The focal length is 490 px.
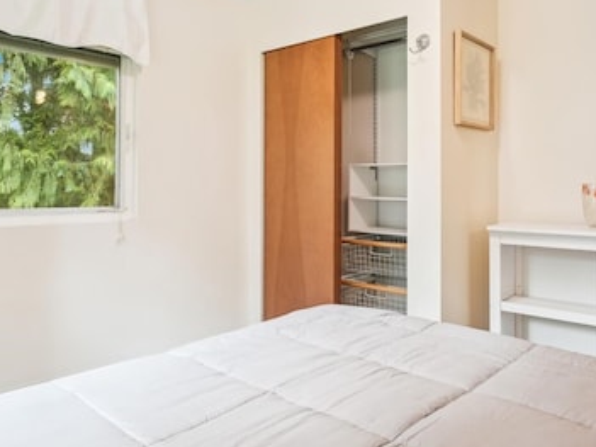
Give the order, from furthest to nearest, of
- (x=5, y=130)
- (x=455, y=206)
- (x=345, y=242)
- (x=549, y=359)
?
(x=345, y=242) → (x=455, y=206) → (x=5, y=130) → (x=549, y=359)

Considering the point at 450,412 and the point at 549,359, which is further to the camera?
the point at 549,359

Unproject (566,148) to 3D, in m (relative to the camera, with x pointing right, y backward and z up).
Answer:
(1.48, -2.77, 0.42)

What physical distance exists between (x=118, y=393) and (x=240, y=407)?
0.31 metres

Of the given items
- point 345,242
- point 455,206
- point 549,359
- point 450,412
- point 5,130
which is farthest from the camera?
point 345,242

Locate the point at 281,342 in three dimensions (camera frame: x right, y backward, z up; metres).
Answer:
(-0.06, -1.61, -0.38)

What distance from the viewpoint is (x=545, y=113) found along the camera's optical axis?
2815 mm

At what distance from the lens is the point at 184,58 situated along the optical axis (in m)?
2.81

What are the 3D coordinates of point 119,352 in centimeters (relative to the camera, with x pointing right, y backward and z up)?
(-93, -256, -66)

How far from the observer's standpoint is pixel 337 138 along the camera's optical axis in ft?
9.34

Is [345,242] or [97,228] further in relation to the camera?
[345,242]

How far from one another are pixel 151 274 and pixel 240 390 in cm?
160

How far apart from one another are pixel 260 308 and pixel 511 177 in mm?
1752

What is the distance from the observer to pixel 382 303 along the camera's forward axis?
298cm

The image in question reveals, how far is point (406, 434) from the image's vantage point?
3.46ft

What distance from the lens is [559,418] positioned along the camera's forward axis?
1.12 meters

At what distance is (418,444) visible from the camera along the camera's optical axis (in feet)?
3.34

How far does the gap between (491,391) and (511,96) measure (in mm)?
2177

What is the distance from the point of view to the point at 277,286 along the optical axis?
316 centimetres

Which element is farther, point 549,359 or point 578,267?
point 578,267

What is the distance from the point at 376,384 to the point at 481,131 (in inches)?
77.7

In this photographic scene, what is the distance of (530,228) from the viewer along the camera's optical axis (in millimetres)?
2489

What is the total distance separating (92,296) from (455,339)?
172 centimetres
